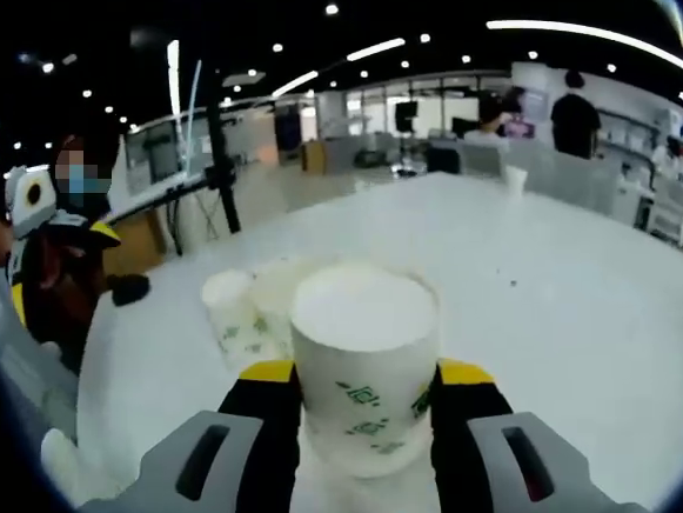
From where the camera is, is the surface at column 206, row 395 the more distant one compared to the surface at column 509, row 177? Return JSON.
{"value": false}
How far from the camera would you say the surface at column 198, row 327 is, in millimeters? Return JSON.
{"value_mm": 271}
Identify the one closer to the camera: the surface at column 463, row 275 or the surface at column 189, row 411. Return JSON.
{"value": "surface at column 189, row 411"}
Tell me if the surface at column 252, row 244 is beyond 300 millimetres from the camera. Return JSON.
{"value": true}
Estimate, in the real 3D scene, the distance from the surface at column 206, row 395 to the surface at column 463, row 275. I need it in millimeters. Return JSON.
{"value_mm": 342}
